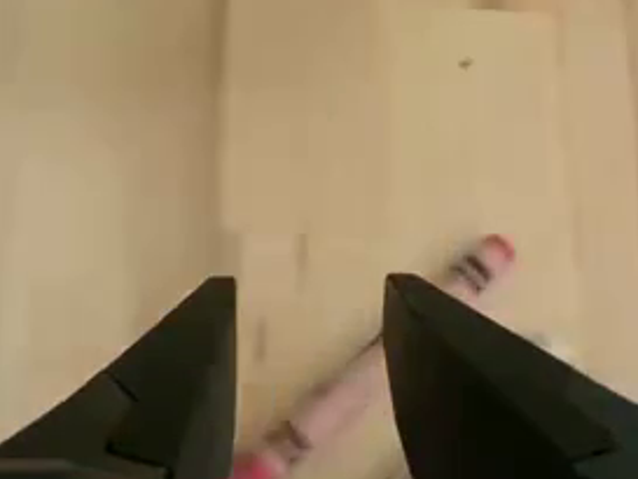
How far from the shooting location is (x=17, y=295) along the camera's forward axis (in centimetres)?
17.5

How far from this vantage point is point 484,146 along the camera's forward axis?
20.5cm

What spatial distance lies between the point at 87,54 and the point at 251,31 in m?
0.044

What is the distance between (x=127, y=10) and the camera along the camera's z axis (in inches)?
7.61

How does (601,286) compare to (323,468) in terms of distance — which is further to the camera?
(601,286)

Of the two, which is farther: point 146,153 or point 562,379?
point 146,153

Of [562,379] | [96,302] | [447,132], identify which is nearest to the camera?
[562,379]

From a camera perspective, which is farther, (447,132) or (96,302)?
(447,132)

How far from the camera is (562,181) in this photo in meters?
0.208

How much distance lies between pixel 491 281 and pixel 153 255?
0.085 m

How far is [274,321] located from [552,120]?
0.094 m

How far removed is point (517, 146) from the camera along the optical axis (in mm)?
207

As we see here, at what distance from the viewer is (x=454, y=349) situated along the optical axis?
0.083m

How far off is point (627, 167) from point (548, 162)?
2.3 centimetres

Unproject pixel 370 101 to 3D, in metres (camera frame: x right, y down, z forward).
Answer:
(0.013, -0.037, 0.202)

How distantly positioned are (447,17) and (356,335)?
0.300 ft

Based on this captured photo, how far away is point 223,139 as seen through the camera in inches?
7.57

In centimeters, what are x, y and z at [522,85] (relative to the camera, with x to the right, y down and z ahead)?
(5.5, -4.3, 21.1)

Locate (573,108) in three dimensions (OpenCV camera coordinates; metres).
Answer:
(0.069, -0.036, 0.213)

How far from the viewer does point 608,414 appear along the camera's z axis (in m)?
0.070

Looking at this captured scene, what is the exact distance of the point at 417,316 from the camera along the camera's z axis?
0.093m

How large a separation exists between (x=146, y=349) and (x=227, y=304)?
17 millimetres

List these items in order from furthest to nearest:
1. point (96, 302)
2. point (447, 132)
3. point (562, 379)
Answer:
1. point (447, 132)
2. point (96, 302)
3. point (562, 379)
